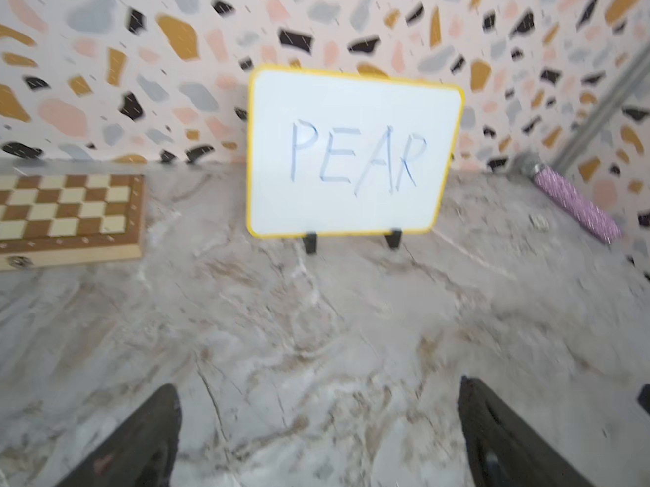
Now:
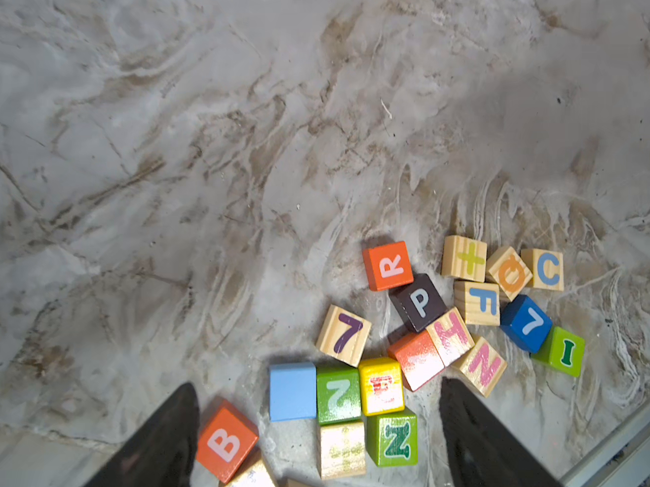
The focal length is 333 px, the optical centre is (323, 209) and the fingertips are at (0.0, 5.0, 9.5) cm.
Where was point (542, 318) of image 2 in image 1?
out of view
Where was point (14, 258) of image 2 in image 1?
[204, 476]
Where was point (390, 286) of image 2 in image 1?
out of view
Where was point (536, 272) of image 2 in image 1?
out of view
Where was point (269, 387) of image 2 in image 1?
out of view
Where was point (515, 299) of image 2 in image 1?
out of view
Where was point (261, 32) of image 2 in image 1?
[378, 339]
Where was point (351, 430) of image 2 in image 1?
out of view
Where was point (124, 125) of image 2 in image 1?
[289, 389]
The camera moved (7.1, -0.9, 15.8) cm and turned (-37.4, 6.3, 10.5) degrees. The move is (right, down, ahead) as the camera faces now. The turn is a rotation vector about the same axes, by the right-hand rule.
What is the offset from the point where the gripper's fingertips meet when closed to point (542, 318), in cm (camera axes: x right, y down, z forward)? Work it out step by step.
In image 1: out of view, so can't triangulate
Depth ≈ 26.4 cm
Right of the camera ≈ 17.4 cm
Down from the camera ≈ 8.1 cm
Offset = (right, down, depth) - fingertips = (17.4, 8.1, 26.4) - (0.0, 5.0, 9.5) = (17.4, 3.1, 16.9) cm
Between the fingers? no
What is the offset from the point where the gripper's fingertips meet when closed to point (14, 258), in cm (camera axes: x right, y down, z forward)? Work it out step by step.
In image 1: (204, 476)
Lens distortion: small
Without the rotation = (204, 476) rotated by (37.4, -6.3, -10.5) degrees = (218, 237)
Shift in x = 218 - 14 = 204 px
Pixels from centre = 218 - 323 = -105 px
Depth = (focal length × move right - pixels from centre × move ahead) / shift = (333 × 7.1 - (-105) × 15.8) / 204 = (2364.3 - (-1659)) / 204 = 4023.3 / 204 = 19.7 cm
Right of the camera ≈ -18.3 cm
Down from the camera ≈ 2.7 cm
Offset = (right, down, depth) - fingertips = (-18.3, 2.7, 19.7) - (0.0, 5.0, 9.5) = (-18.3, -2.3, 10.2) cm
Between the fingers? no
